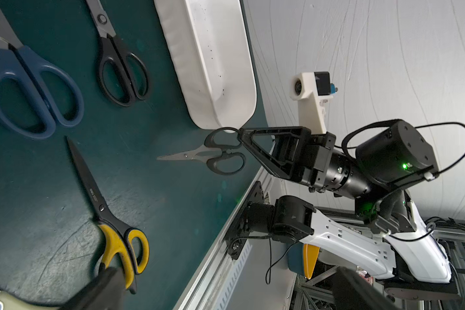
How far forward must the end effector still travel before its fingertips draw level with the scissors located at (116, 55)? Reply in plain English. 21.1 centimeters from the fingertips.
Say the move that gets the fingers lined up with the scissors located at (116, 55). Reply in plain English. It needs 12.9 centimeters to the left and 7.1 centimeters up.
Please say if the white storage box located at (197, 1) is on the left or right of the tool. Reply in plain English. The white storage box located at (197, 1)? left.
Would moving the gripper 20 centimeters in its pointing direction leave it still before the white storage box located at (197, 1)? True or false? true
